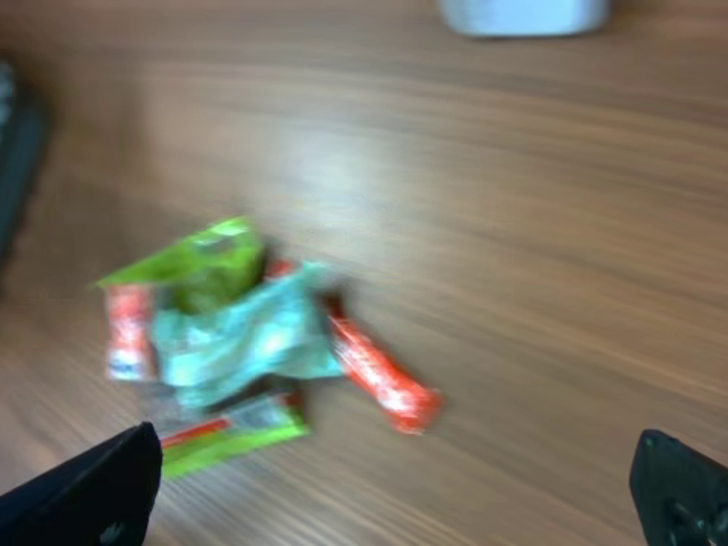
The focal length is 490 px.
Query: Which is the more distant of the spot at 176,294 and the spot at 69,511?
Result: spot at 176,294
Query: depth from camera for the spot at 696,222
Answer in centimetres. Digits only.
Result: 26.8
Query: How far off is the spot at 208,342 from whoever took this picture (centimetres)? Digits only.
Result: 33.3
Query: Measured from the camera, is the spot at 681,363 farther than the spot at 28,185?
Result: no
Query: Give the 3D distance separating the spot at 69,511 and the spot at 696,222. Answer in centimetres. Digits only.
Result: 31.0
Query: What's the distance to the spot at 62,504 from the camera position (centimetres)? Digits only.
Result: 7.1
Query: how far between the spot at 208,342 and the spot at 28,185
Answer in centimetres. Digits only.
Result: 36.1
